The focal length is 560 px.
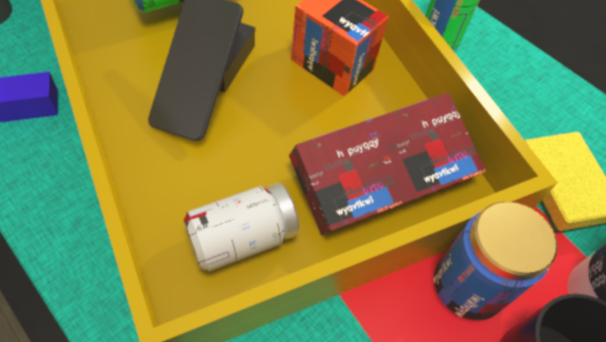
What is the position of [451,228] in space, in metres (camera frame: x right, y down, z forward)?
(0.132, 0.051, 0.517)

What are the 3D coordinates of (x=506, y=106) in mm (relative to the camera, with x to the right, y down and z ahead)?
(241, -78, 684)

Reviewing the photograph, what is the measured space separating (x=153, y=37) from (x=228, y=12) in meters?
0.147

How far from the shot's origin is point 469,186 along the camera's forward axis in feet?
2.027

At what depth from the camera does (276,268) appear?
55.1cm

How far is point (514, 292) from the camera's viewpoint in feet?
1.545

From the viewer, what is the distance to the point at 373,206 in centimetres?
55.0

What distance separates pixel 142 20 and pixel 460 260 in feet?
1.606

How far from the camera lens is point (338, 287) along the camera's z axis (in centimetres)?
52.2

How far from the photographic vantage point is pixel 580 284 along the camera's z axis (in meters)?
0.546

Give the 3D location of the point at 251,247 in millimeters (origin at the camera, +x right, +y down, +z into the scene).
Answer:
(-48, 71, 518)

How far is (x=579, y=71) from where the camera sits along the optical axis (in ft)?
5.828

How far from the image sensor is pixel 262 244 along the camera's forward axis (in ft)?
1.711

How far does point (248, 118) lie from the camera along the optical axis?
0.641 m
